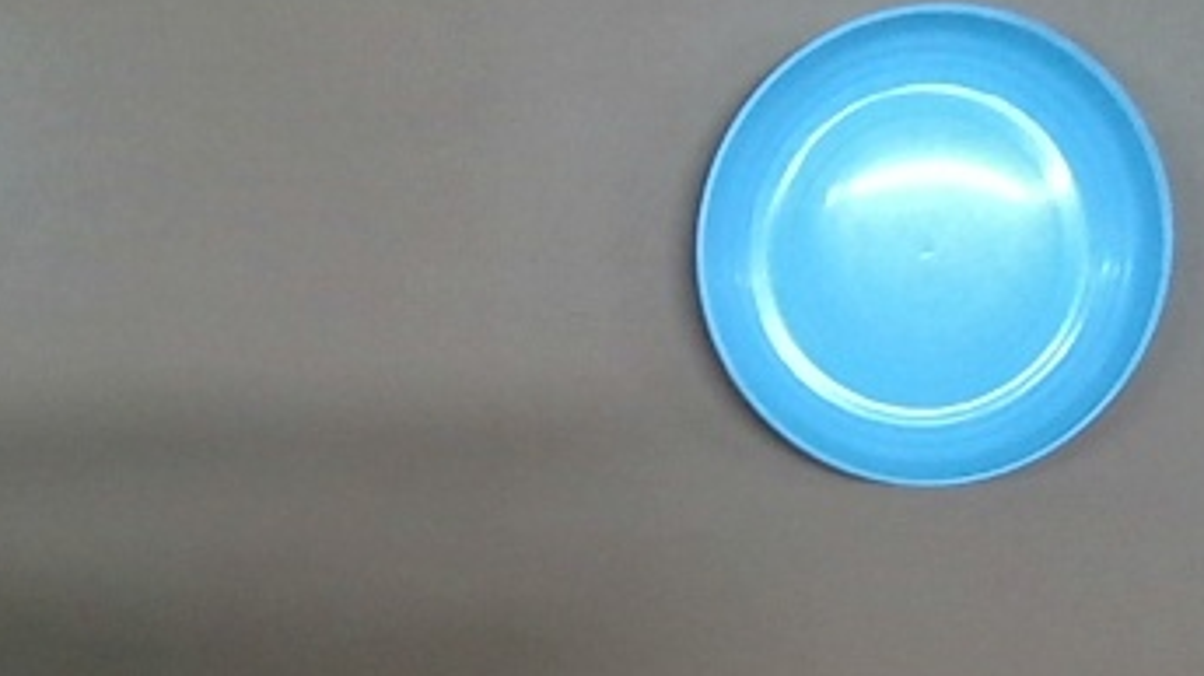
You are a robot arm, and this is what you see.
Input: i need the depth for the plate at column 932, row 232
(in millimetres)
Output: 574 mm.
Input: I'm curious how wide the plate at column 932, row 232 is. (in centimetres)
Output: 19.5 cm.
